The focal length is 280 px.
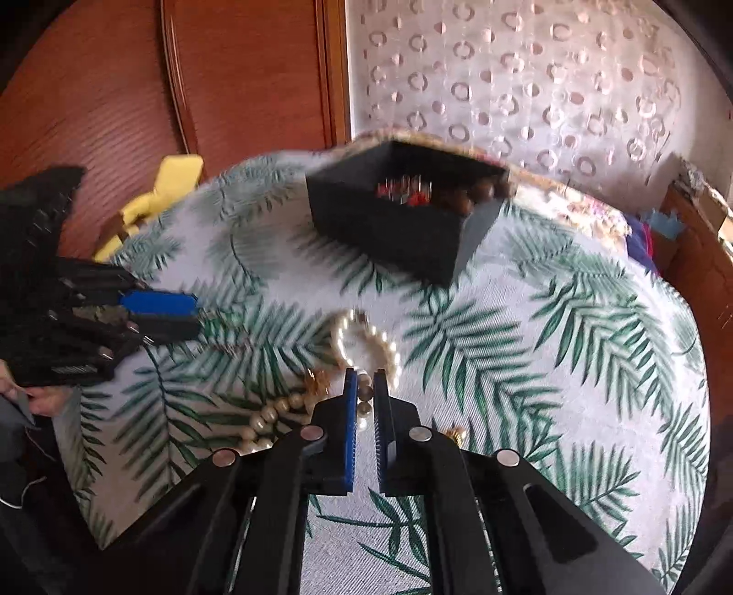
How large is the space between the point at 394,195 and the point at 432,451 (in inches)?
8.92

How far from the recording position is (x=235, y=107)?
724 millimetres

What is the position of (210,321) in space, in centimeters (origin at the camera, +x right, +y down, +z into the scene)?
(-11.1, 0.9, 18.0)

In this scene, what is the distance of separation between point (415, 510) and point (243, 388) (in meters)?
0.112

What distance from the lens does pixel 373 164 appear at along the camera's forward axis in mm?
251

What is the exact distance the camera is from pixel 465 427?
12.8cm

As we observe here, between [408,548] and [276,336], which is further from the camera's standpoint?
[276,336]

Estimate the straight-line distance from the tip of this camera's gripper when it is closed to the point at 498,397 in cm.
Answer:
7.2

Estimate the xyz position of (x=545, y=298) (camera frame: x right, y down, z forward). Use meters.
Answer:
(0.134, -0.008, 0.180)

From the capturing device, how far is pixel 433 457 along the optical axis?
69mm

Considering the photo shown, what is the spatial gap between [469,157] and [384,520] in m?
0.279

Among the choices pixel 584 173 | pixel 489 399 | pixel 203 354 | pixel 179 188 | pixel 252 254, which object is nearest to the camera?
pixel 489 399

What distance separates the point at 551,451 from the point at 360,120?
2.448 meters

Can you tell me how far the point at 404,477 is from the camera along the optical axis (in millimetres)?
67

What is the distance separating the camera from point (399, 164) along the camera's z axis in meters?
0.267

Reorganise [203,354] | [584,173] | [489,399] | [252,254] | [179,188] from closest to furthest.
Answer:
[489,399] < [203,354] < [252,254] < [179,188] < [584,173]

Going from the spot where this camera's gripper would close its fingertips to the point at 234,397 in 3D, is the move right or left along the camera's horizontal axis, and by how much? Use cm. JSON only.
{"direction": "left", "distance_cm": 7.6}

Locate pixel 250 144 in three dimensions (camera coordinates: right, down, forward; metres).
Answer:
(-0.431, -0.617, 0.865)

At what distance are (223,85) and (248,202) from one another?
0.784 m

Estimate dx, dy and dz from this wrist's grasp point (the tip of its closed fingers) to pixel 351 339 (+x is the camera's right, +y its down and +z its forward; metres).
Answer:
(-0.009, -0.018, 0.037)

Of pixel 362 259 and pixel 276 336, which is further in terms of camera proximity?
pixel 362 259

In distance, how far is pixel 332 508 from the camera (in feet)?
0.346

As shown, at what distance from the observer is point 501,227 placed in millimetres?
239

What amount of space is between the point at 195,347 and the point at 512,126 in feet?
6.748

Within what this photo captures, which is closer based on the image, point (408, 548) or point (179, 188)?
point (408, 548)

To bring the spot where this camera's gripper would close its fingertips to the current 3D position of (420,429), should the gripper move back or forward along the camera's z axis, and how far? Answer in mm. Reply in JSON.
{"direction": "back", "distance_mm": 48}

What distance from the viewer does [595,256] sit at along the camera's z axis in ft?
0.692
